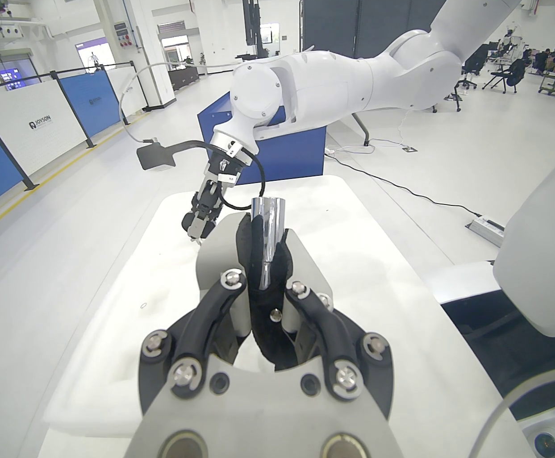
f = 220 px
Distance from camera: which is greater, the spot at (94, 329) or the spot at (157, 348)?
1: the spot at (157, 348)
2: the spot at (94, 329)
2
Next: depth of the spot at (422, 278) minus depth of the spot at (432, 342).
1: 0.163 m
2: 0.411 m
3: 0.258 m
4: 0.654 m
2
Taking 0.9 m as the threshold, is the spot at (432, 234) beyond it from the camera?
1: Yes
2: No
1
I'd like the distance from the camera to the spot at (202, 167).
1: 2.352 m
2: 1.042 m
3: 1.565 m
1
